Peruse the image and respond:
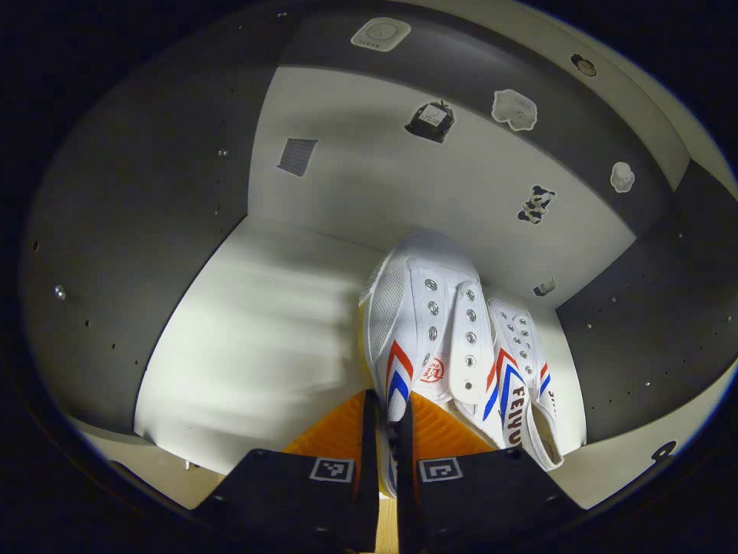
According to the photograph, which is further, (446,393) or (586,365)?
(586,365)

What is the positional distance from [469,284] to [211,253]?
0.232 meters

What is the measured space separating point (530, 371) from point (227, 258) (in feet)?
1.010

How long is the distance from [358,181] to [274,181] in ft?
0.287

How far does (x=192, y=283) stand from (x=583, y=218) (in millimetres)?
434

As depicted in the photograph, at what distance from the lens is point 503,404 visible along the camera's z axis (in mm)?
146

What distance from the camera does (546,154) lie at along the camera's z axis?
162 millimetres

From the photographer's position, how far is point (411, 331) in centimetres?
13.6

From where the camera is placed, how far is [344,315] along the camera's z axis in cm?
21.2

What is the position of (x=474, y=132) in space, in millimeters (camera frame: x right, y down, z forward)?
(88, -143, 164)

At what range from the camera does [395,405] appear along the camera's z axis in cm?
11.2

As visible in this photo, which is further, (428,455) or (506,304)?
(506,304)

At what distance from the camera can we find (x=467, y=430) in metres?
0.083

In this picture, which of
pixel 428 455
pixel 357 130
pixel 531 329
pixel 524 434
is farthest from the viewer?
pixel 531 329

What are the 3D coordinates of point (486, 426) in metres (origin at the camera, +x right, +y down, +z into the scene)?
(0.069, 0.103, 0.109)

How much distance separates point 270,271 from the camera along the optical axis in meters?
0.219

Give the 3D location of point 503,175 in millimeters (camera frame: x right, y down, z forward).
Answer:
(129, -114, 194)

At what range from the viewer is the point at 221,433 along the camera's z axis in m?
0.109

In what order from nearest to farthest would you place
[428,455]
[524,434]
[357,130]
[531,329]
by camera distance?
[428,455] → [524,434] → [357,130] → [531,329]

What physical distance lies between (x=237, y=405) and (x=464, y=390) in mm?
150

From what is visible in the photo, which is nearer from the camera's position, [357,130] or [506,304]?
[357,130]

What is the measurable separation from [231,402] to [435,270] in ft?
0.588

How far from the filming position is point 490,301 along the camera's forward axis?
0.243 meters
